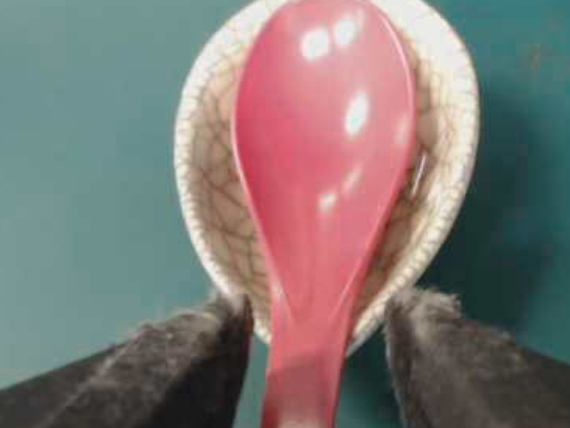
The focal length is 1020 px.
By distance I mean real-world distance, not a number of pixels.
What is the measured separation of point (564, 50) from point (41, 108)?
5.19 inches

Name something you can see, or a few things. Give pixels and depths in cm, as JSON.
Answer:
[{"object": "speckled dish", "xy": [202, 175], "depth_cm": 21.7}, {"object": "spoon", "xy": [316, 128], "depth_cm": 21.8}]

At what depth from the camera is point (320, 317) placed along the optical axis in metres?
0.186

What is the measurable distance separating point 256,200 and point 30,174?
0.072 metres

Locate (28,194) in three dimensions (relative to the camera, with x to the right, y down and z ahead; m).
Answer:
(-0.062, -0.005, 0.250)

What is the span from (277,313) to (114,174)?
0.078m

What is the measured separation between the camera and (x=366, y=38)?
0.221 m

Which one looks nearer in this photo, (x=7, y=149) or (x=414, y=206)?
(x=414, y=206)

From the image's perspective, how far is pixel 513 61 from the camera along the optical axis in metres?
0.249

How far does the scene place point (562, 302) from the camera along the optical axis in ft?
0.696

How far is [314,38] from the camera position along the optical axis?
8.87 inches

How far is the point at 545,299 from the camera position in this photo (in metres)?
0.213

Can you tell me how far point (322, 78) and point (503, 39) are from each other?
5.7 cm

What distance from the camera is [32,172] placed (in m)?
0.253

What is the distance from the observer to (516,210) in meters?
0.226

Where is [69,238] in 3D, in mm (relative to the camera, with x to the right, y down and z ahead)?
(-50, 6, 241)

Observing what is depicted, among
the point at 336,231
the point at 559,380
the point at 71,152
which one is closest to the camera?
the point at 559,380

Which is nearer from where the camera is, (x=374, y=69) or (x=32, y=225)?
(x=374, y=69)
